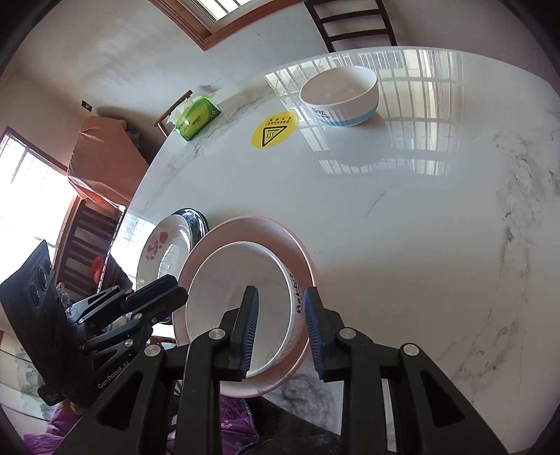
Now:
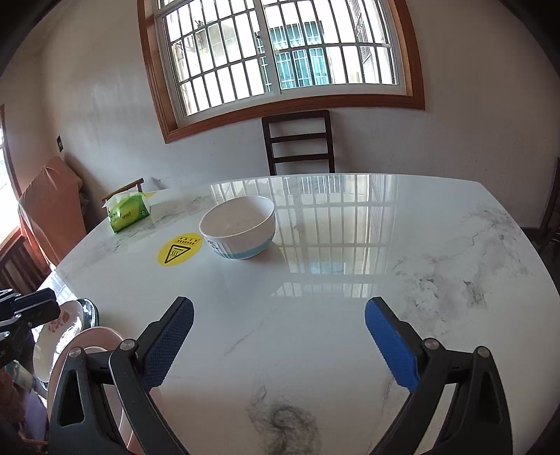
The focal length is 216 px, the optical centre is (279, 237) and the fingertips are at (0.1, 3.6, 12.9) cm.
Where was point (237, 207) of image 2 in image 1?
[333, 77]
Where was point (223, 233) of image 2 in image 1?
[329, 101]
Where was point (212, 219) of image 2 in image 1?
[312, 90]
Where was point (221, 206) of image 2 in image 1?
[316, 77]
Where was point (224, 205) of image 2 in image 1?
[320, 76]
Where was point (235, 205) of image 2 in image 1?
[330, 75]
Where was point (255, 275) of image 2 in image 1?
[366, 140]
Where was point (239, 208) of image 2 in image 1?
[335, 77]
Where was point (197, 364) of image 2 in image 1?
[338, 233]
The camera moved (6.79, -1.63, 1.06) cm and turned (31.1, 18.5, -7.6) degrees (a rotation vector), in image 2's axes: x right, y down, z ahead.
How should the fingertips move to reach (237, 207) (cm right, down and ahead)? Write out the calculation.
In image 1: (333, 77)
Lens distortion: too large to triangulate
Depth by eye ≈ 35.2 cm
Right of the camera ≈ -7.0 cm
Down from the camera ≈ -5.0 cm
From the fingertips = (right, down, depth) − fingertips = (-7.0, -5.0, 35.2) − (0.1, 3.6, 12.9) = (-7.1, -8.6, 22.3) cm
Is that point where the fingertips would close? no
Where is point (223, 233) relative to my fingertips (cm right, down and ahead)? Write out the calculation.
In image 1: (329, 101)
Lens distortion: too large to triangulate
Depth by eye ≈ 33.9 cm
Right of the camera ≈ -9.1 cm
Down from the camera ≈ -0.7 cm
From the fingertips = (right, down, depth) − fingertips = (-9.1, -0.7, 33.9) − (0.1, 3.6, 12.9) = (-9.2, -4.3, 21.0) cm
Is that point where the fingertips would close? no
